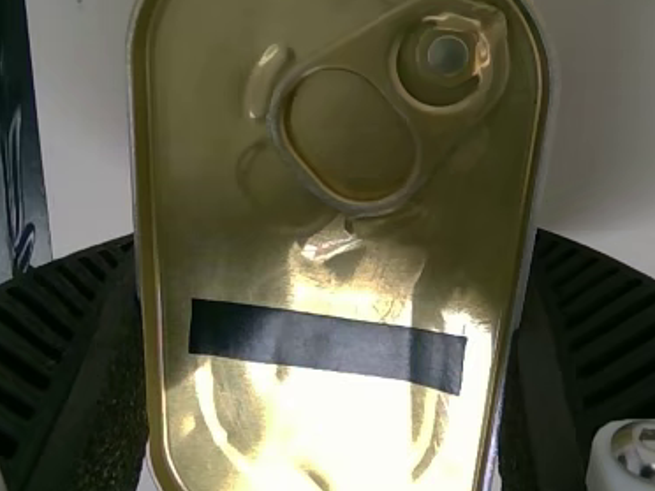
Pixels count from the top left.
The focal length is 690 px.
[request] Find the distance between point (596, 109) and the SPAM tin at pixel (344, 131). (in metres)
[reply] 0.061 m
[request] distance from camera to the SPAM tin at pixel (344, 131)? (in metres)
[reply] 0.094 m
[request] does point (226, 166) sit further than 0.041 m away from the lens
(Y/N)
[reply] Y
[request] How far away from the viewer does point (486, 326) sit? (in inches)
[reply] 4.0 in
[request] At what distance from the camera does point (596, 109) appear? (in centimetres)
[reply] 12.8 cm
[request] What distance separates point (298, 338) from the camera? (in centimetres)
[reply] 10.9 cm
